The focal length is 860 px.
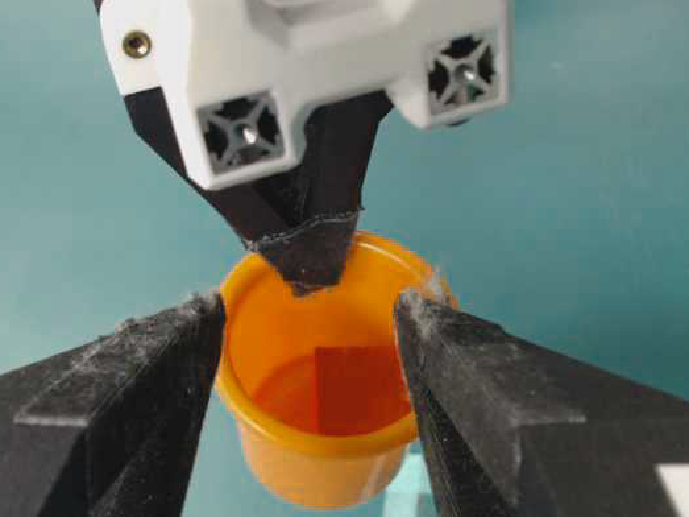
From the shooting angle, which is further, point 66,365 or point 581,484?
point 66,365

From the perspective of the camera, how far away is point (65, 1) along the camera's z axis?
0.49m

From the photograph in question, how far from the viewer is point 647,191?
1.147 ft

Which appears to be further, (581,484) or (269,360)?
(269,360)

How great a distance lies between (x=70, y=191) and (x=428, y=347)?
0.32 m

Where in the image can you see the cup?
[319,392]

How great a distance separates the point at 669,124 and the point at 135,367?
312 mm

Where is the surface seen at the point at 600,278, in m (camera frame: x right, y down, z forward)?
(0.097, 0.008, 0.330)

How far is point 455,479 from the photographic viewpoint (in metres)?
0.12

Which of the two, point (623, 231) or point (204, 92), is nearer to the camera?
point (204, 92)

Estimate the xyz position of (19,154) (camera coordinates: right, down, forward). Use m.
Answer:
(-0.163, -0.052, 0.427)

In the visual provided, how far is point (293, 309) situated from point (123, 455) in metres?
0.10

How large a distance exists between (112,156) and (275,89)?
34.0 centimetres

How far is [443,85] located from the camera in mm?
102

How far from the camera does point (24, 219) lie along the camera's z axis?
0.40 meters

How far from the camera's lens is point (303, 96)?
0.321ft

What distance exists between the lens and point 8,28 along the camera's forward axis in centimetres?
48.5

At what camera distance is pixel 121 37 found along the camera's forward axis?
0.13m
